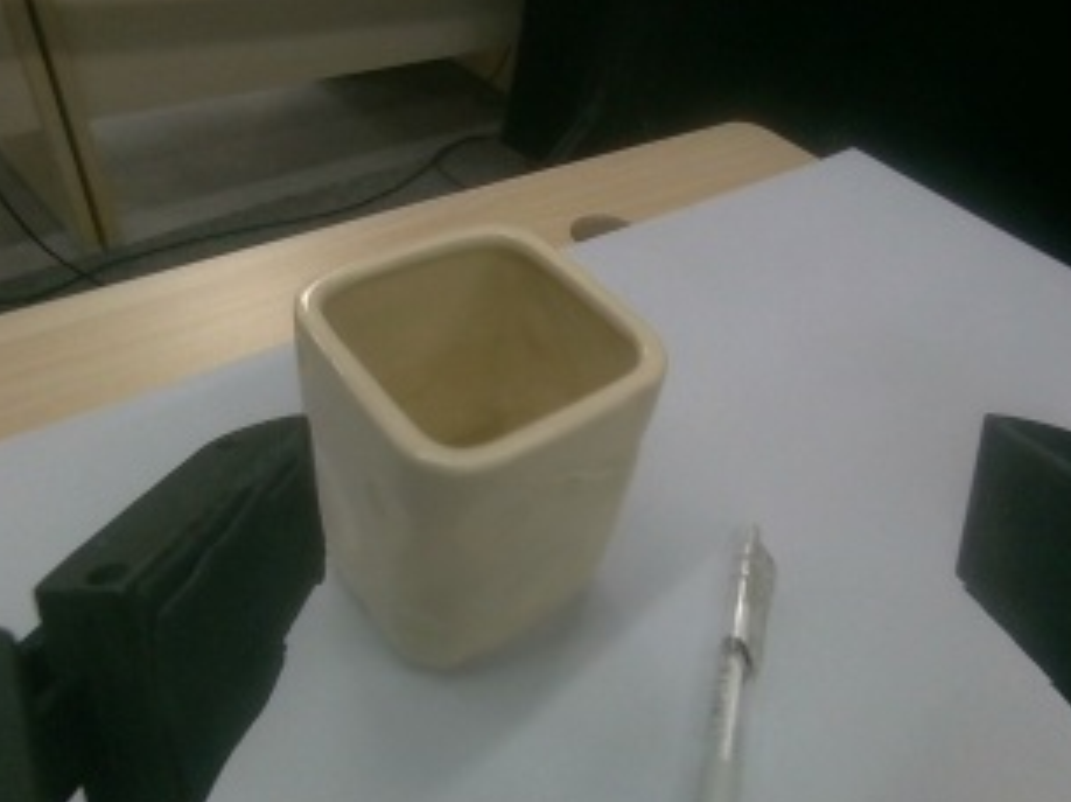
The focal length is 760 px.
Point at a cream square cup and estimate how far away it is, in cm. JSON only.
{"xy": [484, 369], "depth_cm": 25.7}
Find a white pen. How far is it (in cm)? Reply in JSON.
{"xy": [740, 656], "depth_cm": 25.6}
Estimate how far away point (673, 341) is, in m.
0.38
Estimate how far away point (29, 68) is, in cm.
112.9
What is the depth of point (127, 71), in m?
1.24
